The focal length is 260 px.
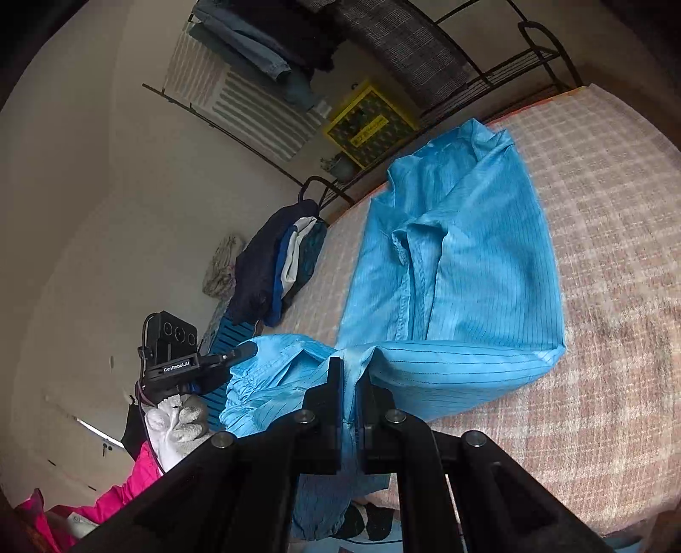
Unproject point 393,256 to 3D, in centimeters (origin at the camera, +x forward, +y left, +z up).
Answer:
(40.1, -7.9, 6.2)

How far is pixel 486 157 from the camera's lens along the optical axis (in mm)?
301

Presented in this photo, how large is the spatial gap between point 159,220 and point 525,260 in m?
3.128

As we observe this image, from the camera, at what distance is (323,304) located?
55.1 cm

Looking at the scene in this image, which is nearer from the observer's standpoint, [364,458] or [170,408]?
[364,458]

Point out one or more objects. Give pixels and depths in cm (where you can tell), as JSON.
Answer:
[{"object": "coat", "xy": [459, 263], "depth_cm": 27.0}, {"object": "black metal rack", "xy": [487, 81]}]

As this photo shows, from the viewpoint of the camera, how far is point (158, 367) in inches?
9.25

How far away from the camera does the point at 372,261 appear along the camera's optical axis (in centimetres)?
42.8

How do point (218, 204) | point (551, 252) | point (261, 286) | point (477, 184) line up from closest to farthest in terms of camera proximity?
point (551, 252) → point (477, 184) → point (261, 286) → point (218, 204)

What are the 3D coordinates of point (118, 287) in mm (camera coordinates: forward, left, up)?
(1979, 2330, 92)

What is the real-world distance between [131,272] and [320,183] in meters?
2.252

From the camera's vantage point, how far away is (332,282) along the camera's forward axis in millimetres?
568

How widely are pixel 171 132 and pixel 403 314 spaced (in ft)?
7.265

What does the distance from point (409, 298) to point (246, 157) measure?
1798mm

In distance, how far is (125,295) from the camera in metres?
2.033

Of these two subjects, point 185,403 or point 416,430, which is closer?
point 416,430

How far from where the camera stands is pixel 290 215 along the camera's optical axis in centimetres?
74.8

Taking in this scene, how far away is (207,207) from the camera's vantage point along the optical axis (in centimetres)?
213.9
